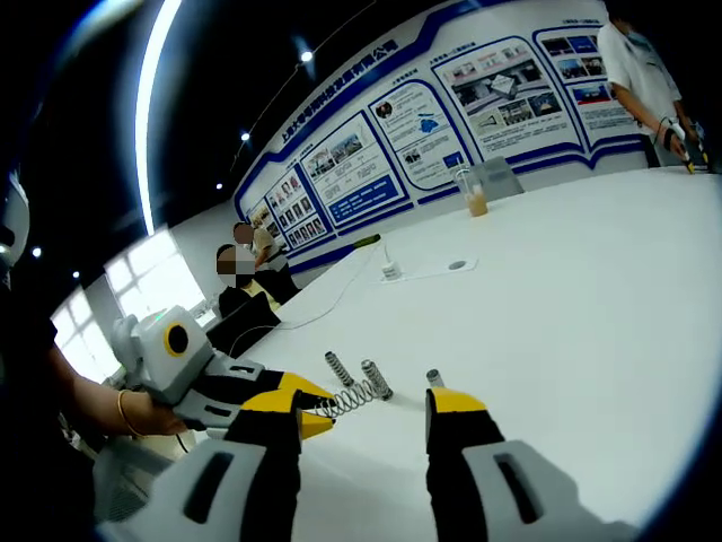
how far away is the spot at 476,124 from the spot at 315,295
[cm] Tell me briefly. Approximately 189.4 cm.
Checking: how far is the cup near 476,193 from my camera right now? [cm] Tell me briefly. Depth: 72.1 cm.
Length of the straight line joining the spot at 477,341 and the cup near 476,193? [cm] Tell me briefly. 64.0 cm
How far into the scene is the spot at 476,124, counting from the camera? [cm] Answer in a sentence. It's 152.5 cm away.
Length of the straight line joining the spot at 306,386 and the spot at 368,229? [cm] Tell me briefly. roughly 276.6 cm
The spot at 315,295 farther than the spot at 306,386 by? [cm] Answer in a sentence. The spot at 315,295 is farther by 65.0 cm.
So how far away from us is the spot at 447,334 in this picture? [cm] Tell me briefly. Depth: 30.9 cm.
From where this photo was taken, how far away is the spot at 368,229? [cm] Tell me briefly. Maybe 284.5 cm.
